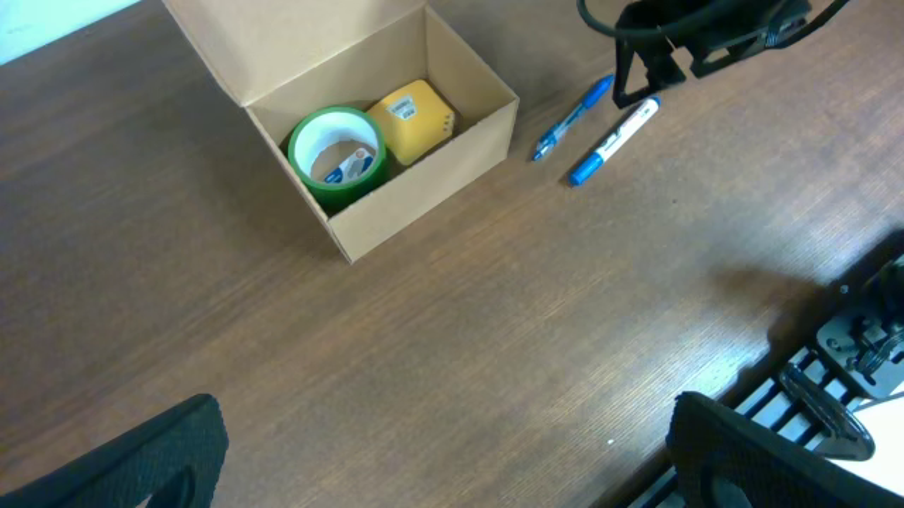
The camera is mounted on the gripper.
<question>Is the gap between the fingertips and the cardboard box @ (300, 55) smaller than 80 cm?</question>
<answer>Yep</answer>
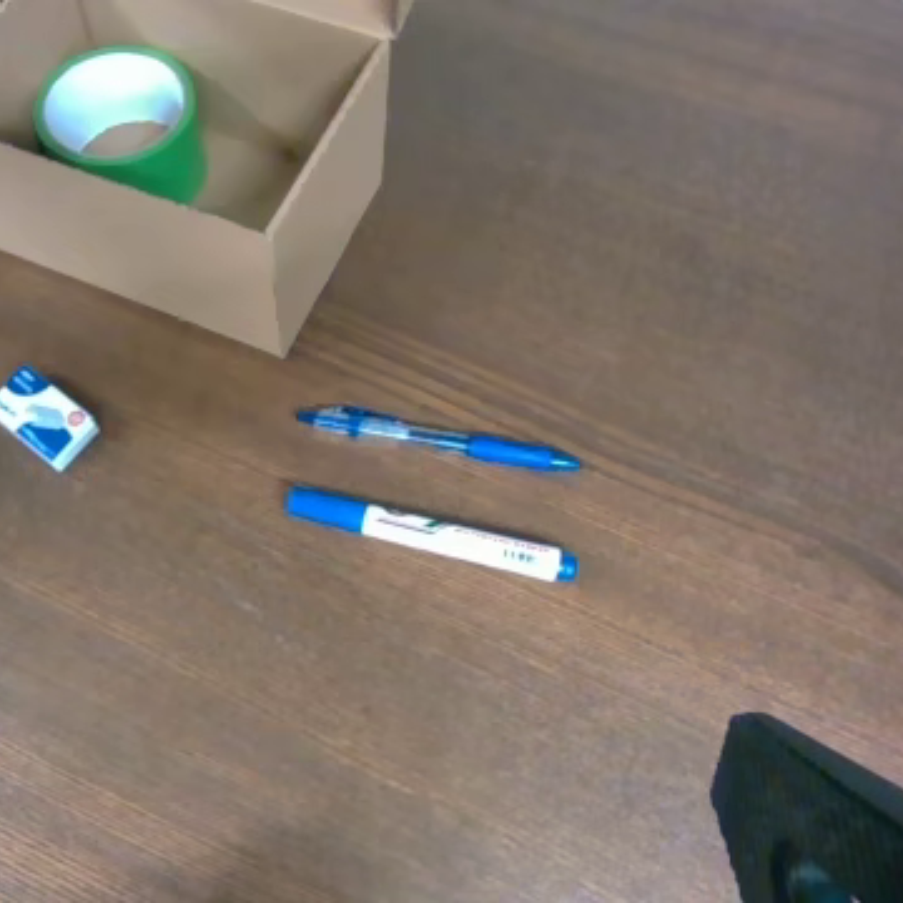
<question>Is the gap between the fingertips and the cardboard box @ (224, 262) smaller than 20 cm?</question>
<answer>Nope</answer>
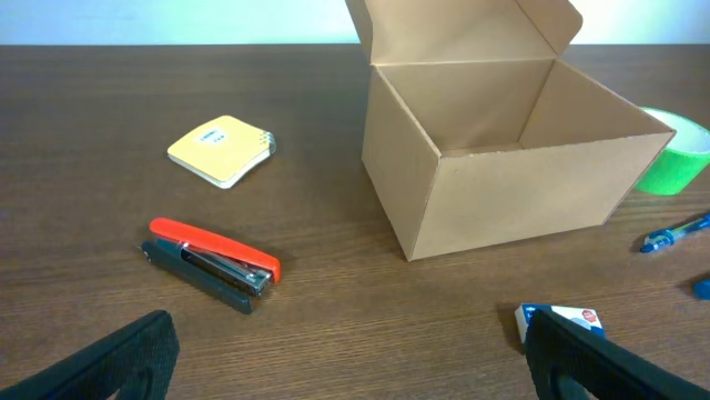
<question>Is the gap between the fingertips and the cardboard box @ (530, 161) smaller than 30 cm?</question>
<answer>Yep</answer>
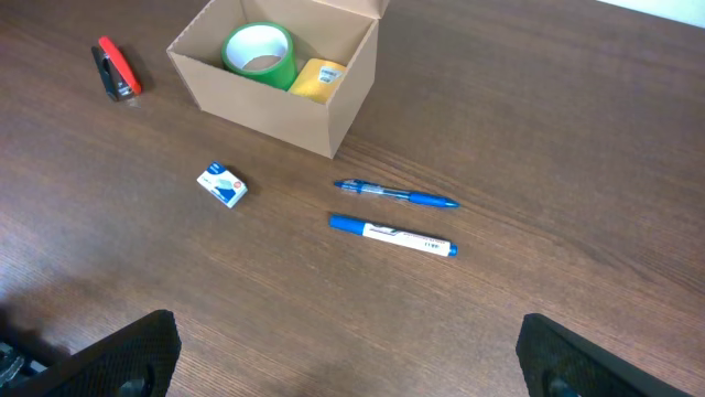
<question>Is the gap between the fingertips and the pen @ (350, 225) smaller than 40 cm?</question>
<answer>Yep</answer>
